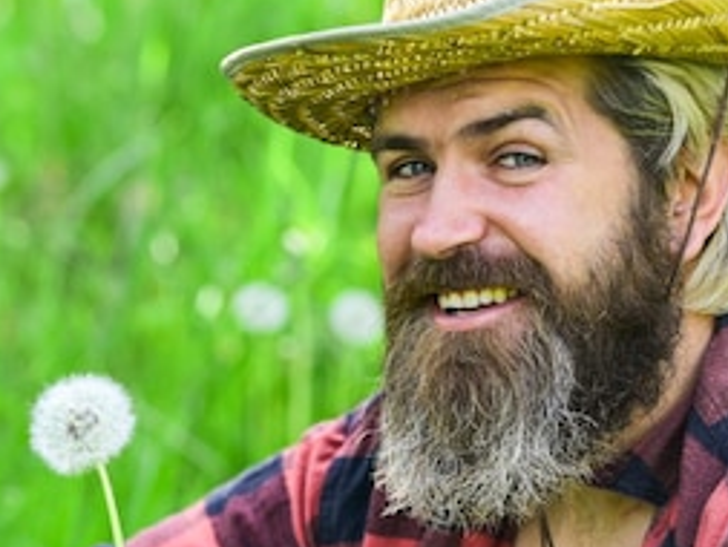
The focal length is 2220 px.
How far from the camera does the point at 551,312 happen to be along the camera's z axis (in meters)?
2.31

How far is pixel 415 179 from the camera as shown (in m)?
2.45

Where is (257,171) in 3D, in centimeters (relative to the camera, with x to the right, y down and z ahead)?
(-23, -23, 495)

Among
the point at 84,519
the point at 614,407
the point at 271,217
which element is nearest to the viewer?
the point at 614,407

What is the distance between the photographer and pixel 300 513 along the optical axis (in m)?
2.65

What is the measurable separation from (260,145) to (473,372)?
2785mm

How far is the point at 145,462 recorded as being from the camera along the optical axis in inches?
151

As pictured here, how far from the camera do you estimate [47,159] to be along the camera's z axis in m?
4.99

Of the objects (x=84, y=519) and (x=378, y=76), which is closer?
(x=378, y=76)

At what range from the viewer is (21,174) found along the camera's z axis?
16.2 ft

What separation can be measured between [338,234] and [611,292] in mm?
2318

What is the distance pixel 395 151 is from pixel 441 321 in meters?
0.21

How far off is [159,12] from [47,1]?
259mm

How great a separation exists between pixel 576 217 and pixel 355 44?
0.97 feet

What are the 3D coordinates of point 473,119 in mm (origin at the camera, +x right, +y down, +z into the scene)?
(115, -161, 2336)

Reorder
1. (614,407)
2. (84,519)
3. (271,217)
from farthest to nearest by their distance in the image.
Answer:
(271,217)
(84,519)
(614,407)

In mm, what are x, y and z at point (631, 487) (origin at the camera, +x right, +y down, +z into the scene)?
(280, 224, 2308)

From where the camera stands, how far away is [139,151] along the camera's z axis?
482cm

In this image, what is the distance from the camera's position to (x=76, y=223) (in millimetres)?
4800

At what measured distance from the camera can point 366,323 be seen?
3881 millimetres

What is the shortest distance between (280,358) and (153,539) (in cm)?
148

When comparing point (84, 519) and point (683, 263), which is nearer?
point (683, 263)

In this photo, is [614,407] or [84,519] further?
[84,519]
